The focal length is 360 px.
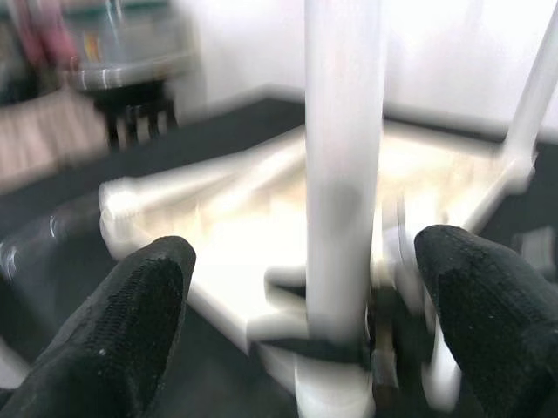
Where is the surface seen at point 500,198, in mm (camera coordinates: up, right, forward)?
(9, 297, 490)

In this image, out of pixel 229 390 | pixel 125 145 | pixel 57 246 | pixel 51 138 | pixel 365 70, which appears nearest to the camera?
pixel 365 70

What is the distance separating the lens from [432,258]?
3.54 inches

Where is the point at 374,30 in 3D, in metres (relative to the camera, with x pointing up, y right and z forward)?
(0.065, 0.033, 0.132)

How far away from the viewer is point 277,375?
11.64 inches

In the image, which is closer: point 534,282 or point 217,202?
point 534,282

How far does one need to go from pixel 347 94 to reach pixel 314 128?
2.1 centimetres

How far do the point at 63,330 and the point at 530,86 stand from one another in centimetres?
58.8

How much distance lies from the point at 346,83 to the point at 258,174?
37.1cm

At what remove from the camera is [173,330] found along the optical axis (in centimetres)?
8.2

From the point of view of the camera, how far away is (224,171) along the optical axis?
52.7 cm

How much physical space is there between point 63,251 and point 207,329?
23.7cm

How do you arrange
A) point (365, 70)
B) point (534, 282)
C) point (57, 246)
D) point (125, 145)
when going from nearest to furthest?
1. point (534, 282)
2. point (365, 70)
3. point (57, 246)
4. point (125, 145)

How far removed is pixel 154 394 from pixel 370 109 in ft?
0.405

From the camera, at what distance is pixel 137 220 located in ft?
1.453

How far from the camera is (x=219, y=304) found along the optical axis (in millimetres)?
346

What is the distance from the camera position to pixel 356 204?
162 millimetres

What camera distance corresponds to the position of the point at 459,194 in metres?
0.479

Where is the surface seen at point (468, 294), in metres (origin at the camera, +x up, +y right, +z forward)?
(-0.019, 0.038, 0.073)

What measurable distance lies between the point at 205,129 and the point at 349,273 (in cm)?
68.9

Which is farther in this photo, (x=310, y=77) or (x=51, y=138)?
(x=51, y=138)

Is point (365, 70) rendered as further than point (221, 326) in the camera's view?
No

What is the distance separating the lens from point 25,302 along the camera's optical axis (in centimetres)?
37.8
